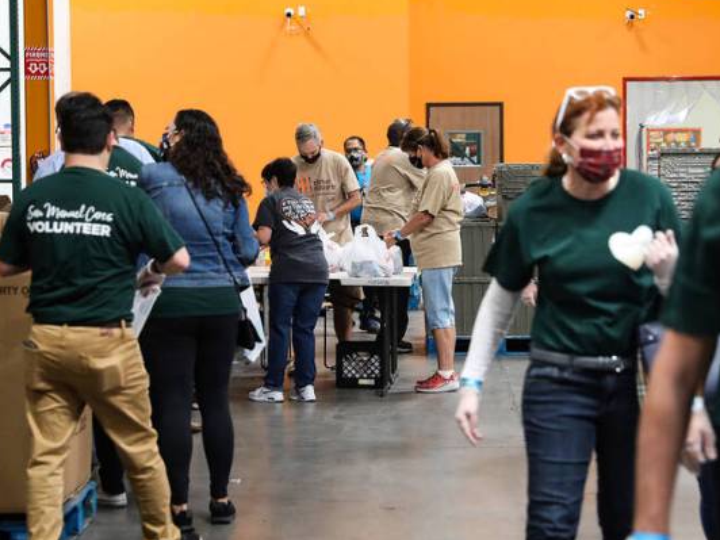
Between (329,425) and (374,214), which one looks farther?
(374,214)

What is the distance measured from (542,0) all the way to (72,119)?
1356 cm

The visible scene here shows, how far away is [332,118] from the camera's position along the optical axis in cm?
1711

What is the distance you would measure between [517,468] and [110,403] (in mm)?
2848

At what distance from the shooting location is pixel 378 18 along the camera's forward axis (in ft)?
56.1

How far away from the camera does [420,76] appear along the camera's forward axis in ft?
58.7

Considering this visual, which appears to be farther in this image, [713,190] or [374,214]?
[374,214]

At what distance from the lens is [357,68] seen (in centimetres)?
1713

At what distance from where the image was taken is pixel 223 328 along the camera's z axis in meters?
5.79

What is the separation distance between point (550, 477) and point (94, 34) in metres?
14.2

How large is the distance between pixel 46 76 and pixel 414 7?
7.03m

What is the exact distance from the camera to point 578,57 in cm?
1772

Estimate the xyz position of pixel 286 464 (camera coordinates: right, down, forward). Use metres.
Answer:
(-0.38, 1.00, 7.38)

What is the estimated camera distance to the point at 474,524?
6115 mm

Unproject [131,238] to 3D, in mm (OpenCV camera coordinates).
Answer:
(-776, -106, 4916)

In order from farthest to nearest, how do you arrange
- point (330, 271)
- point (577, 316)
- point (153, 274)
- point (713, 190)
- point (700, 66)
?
point (700, 66) → point (330, 271) → point (153, 274) → point (577, 316) → point (713, 190)

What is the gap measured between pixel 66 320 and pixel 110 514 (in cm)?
173

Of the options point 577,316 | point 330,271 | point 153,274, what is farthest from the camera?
point 330,271

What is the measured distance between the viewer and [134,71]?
1710 centimetres

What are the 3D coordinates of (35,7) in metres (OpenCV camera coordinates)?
(-2.62, -2.13, 11.68)

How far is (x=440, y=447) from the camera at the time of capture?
7806mm

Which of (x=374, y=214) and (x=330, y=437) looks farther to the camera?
(x=374, y=214)

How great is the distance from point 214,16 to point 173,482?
39.5 feet
